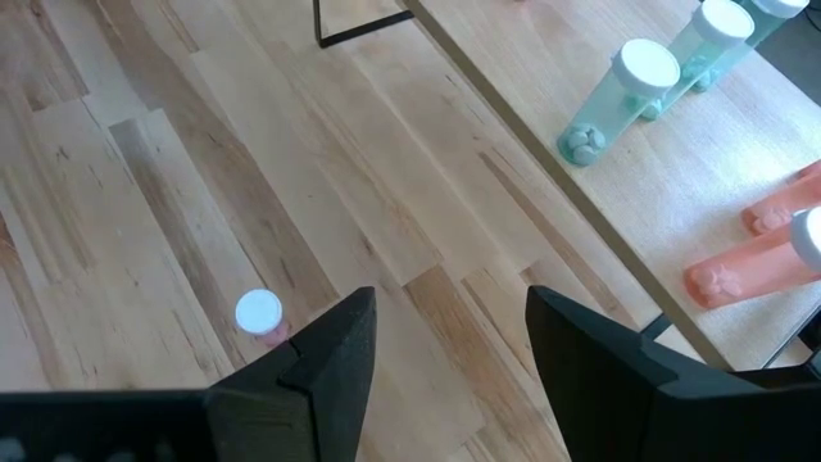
### The white cap located at (645, 64): which way does the pink bottle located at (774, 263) have to move to get there, right or left? Answer in JSON.
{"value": "left"}

### To reach the pink bottle in this image, which way should the white cap located at (645, 64) go vertically? Answer in JSON.
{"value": "down"}

### Picture the gripper moving 0.1 metres forward the way it points: would its fingertips end up short of the pink bottle? Answer in JSON.
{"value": false}

